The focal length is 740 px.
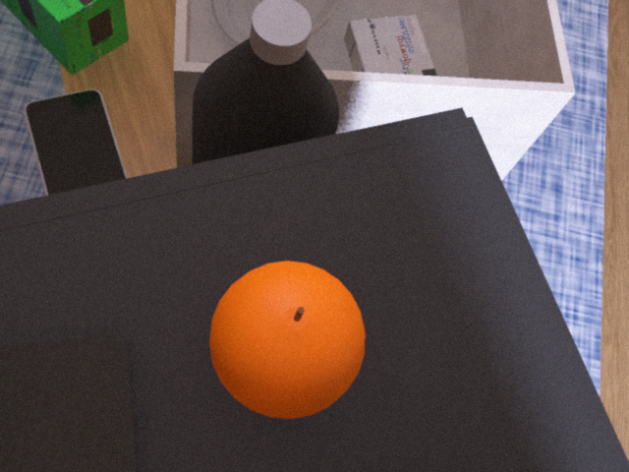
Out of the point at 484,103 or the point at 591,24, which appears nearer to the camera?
the point at 484,103

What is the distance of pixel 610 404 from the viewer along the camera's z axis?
1650 millimetres

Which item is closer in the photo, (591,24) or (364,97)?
(364,97)

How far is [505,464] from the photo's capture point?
1.032 ft

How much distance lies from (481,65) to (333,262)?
0.46 m

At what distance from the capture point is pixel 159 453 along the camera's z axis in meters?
0.29

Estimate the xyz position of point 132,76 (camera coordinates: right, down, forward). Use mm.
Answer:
(-174, -152, 706)

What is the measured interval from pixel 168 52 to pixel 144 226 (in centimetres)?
43.4

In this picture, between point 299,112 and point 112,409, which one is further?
point 299,112

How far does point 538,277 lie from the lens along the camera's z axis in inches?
13.84

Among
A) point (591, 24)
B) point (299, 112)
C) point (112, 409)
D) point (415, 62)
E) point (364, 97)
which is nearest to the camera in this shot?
point (112, 409)

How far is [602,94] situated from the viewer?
2.581 ft

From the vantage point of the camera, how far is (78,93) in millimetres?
681

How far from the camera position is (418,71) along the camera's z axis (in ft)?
2.36

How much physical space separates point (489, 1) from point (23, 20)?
1.458 feet

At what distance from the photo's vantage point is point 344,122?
58.9 cm

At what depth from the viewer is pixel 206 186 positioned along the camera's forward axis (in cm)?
34.4

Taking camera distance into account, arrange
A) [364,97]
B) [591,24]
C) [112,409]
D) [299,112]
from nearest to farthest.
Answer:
[112,409] < [299,112] < [364,97] < [591,24]

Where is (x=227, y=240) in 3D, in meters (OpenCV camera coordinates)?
(-0.039, 0.002, 0.335)

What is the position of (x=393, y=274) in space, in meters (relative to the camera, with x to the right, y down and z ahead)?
(0.036, 0.018, 0.341)

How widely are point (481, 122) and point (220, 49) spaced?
27.8cm

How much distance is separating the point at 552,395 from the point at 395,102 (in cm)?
29.6

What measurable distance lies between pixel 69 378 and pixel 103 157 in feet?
1.31
